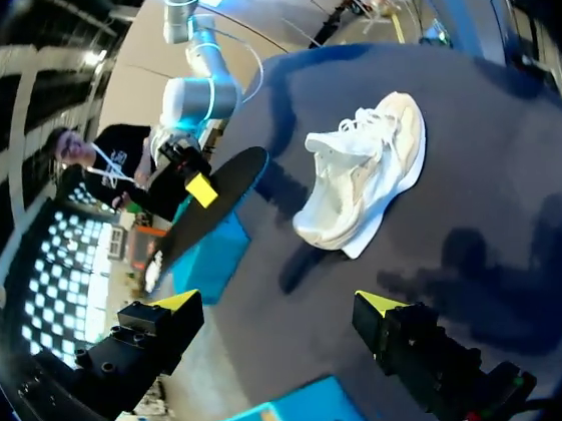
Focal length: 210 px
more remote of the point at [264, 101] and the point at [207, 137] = point at [207, 137]
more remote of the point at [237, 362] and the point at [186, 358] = point at [186, 358]
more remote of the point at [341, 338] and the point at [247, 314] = point at [247, 314]
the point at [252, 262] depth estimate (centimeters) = 55.7
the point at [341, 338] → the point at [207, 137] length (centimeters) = 180.4
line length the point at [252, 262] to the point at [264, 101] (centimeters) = 59.2
